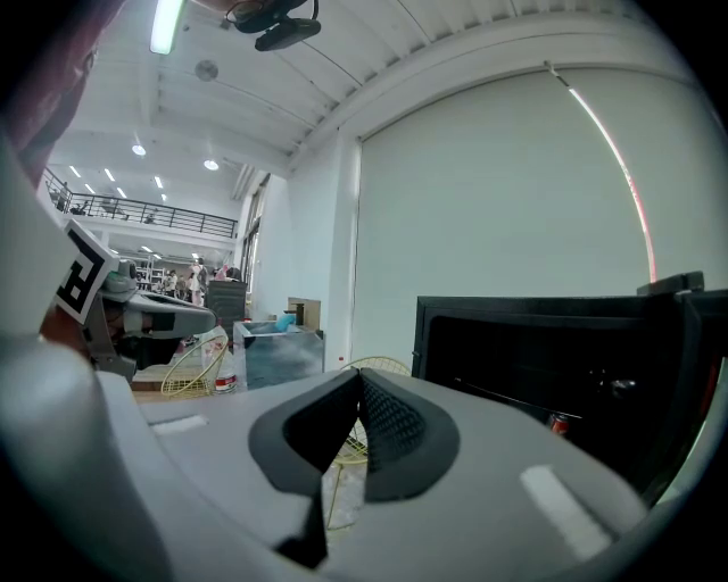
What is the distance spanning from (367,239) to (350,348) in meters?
0.855

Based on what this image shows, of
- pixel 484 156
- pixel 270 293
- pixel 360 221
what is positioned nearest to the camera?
pixel 484 156

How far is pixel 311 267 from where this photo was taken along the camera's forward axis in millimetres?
1400

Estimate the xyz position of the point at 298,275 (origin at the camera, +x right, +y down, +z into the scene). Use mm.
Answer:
(-563, -73, 1531)

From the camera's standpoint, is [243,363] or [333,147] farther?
[333,147]

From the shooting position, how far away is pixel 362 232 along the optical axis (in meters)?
1.343

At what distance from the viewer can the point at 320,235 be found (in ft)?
4.470

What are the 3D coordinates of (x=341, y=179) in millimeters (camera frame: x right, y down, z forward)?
(-153, -877, 1318)

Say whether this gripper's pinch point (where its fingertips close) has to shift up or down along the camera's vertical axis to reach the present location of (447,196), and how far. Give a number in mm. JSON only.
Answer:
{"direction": "up", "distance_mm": 564}

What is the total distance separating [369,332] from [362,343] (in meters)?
0.114

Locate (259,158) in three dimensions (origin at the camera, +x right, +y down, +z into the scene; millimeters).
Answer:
(-1275, -1593, 1734)

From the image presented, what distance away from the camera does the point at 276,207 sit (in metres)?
2.192

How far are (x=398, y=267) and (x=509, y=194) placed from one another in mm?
747

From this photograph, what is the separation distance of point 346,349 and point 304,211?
1339 mm

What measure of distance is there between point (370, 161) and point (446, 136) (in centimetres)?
68.9

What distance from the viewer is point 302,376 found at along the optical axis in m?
0.999

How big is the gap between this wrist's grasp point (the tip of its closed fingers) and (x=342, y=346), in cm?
122.2

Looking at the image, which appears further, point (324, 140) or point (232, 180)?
point (232, 180)

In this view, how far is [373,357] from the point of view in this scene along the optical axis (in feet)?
3.731

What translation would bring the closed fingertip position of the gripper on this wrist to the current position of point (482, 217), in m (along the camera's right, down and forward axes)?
(0.639, -0.393, 0.644)

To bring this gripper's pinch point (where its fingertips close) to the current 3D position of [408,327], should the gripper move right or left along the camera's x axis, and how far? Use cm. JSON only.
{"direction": "right", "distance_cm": 30.1}

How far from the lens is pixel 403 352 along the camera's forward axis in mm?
1016

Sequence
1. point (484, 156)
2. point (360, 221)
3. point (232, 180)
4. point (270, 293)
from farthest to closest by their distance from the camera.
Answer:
point (232, 180)
point (270, 293)
point (360, 221)
point (484, 156)

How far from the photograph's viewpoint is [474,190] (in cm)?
77.5

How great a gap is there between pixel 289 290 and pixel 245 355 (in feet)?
3.020

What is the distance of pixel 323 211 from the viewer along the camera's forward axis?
1369 millimetres

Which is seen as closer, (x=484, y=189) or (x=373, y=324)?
(x=484, y=189)
